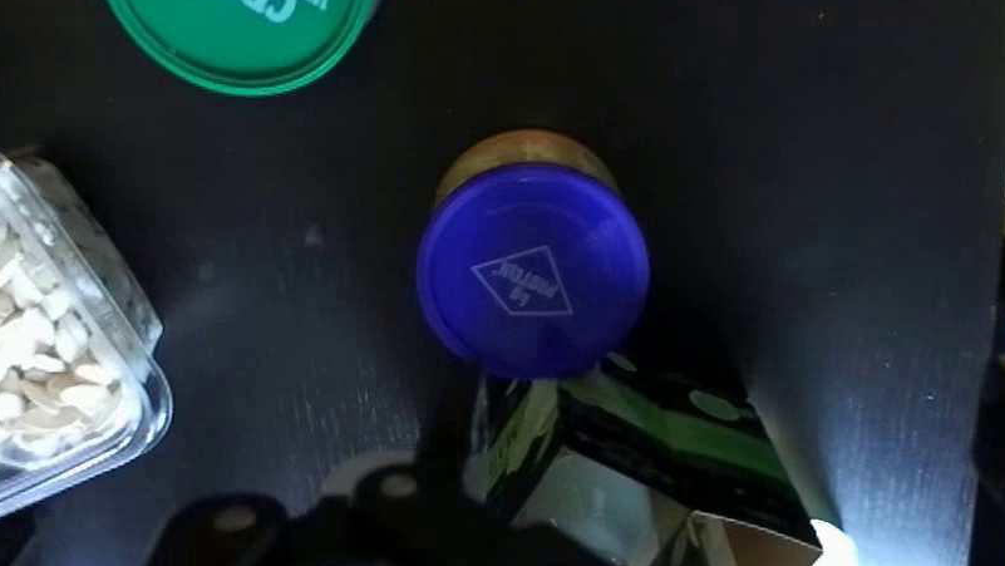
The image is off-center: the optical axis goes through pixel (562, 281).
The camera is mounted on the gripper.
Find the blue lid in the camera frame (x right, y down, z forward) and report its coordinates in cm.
(-1.1, -1.1, 34.3)

